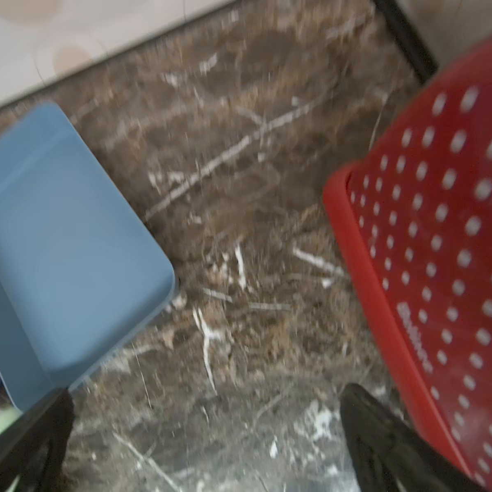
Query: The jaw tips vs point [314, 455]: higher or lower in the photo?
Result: The jaw tips are higher in the photo.
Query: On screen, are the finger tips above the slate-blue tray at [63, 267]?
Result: No.
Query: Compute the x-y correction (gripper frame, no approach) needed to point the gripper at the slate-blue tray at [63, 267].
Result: The gripper should go 16cm left and 7cm down.
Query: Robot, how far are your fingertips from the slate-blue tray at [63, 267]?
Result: Something like 27cm.
